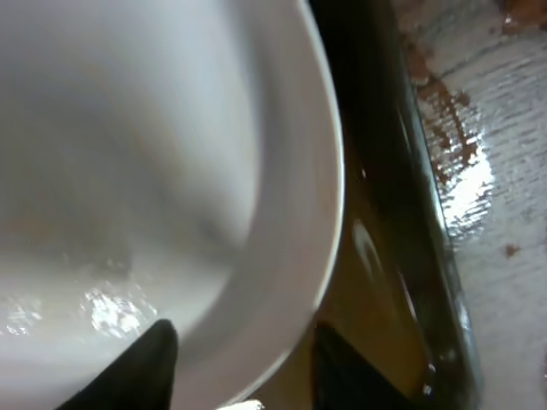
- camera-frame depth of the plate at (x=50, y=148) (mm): 91
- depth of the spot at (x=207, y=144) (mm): 95
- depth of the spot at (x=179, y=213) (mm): 103
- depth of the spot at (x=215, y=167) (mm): 98
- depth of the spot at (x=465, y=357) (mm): 142
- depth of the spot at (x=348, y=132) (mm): 97
